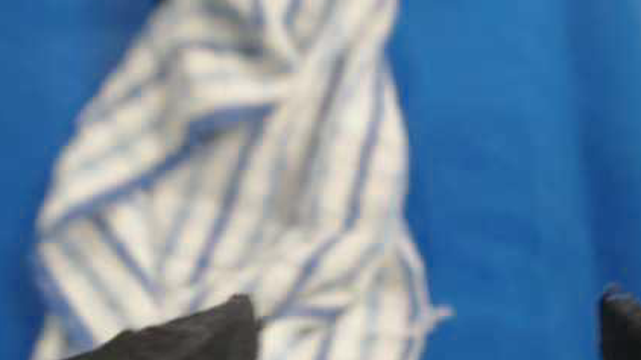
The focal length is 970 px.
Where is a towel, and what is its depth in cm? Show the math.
Location: (237, 186)
Opposite edges: (35, 267), (424, 267)
Apparent size = 424 − 35 = 389 px
Actual size ≈ 13.0 cm
Depth = focal length × actual size / apparent size = 970 × 13.0 / 389 = 32.4 cm
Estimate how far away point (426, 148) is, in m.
0.364
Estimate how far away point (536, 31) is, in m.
0.382
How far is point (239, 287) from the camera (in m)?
0.325
